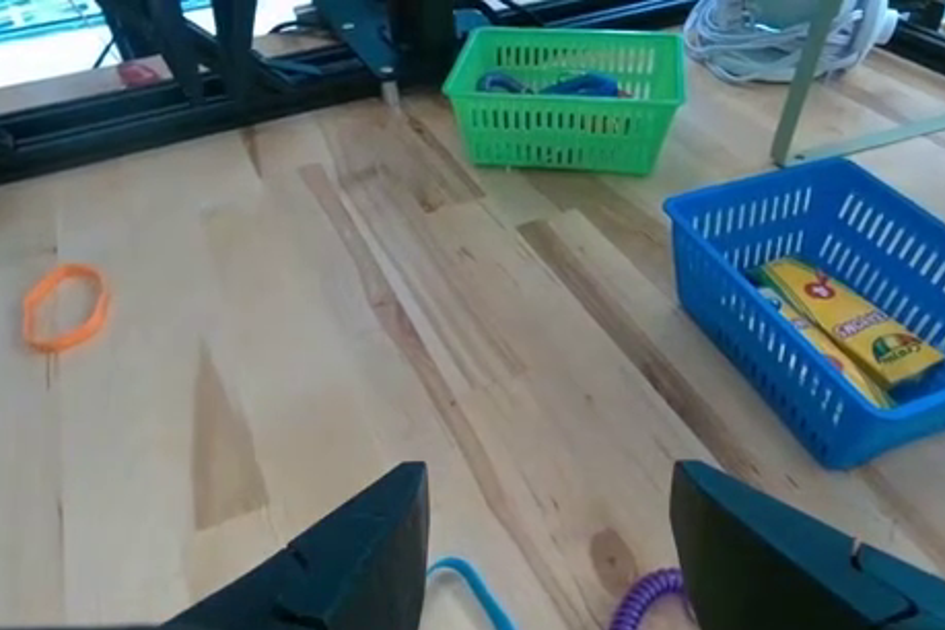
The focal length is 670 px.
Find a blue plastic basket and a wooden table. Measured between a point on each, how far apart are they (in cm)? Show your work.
Blue plastic basket: at (878, 309), depth ≈ 32.9 cm
Wooden table: at (303, 351), depth ≈ 34.7 cm
Gap across the image ≈ 29.0 cm
Depth gap = 34.7 − 32.9 = 1.8 cm
Straight-line distance = √(gap across the image² + depth gap²) = √(29.0² + 1.8²) = 29.1 cm
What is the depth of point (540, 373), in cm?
33.1
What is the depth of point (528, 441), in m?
0.302
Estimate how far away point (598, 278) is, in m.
0.379
